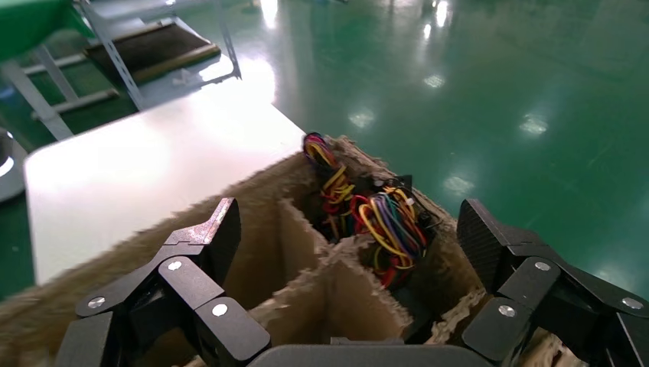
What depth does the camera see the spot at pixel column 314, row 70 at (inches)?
Close to 87.6 inches.
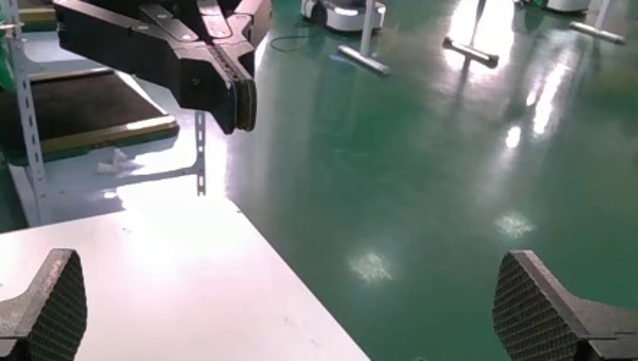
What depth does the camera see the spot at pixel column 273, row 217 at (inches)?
Close to 87.5 inches.
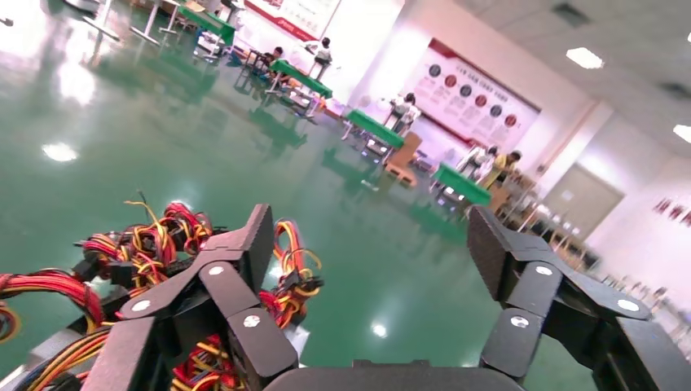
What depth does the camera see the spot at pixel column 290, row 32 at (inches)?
Close to 193.0 inches.
